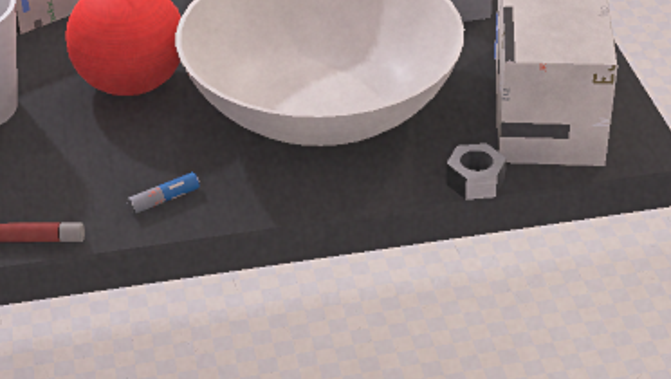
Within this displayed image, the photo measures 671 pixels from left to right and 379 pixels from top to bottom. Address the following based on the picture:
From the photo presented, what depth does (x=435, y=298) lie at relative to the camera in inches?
75.77

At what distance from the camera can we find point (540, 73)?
2.777 feet

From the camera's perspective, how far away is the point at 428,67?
0.934 meters

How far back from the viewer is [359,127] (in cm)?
85.4

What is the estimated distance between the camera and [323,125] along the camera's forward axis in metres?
0.846

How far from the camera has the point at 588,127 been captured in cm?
86.9

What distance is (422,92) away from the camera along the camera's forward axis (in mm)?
858

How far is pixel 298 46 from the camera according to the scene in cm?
97.9

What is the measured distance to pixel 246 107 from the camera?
84.7 centimetres
